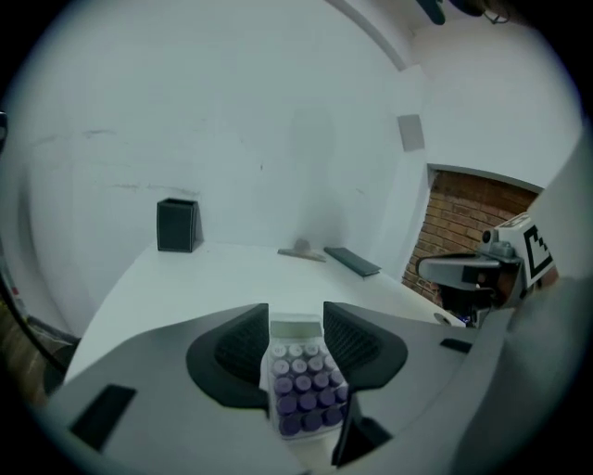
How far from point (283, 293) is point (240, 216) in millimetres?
281

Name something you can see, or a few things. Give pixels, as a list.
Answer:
- calculator (298, 376)

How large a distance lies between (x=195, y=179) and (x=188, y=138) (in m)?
0.122

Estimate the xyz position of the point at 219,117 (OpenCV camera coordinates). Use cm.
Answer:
(-22.4, -34.5, 30.0)

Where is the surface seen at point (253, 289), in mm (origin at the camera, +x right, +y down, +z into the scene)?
(-92, 113, 278)

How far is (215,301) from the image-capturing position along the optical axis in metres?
0.218

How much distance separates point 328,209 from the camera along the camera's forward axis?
592mm

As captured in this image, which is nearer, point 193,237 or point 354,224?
point 193,237

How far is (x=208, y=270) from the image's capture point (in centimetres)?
28.8

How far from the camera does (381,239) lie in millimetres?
898

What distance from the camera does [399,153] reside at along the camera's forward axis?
2.434 feet

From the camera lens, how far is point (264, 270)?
361mm

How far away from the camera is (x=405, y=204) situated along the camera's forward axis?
30.53 inches

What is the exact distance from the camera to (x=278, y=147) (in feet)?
1.356

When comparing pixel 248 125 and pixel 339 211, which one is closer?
pixel 248 125

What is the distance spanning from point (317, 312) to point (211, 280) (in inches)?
9.06

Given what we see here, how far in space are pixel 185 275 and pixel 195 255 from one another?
0.086 meters
